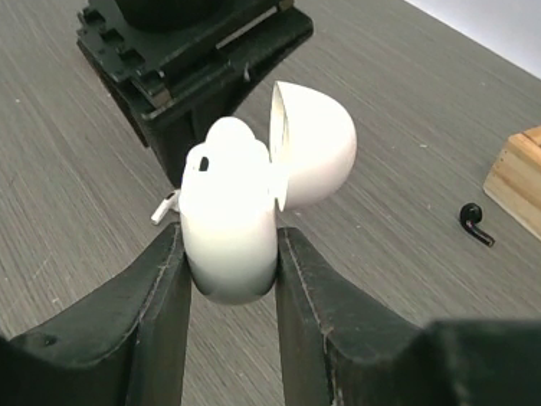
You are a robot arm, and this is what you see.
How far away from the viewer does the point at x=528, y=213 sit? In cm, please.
41.3 cm
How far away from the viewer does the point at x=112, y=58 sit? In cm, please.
25.9 cm
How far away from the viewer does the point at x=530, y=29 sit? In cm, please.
61.7 cm
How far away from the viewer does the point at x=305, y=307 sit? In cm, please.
9.1 cm
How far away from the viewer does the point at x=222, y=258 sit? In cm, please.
11.5 cm
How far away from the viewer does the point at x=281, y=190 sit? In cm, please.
11.8 cm
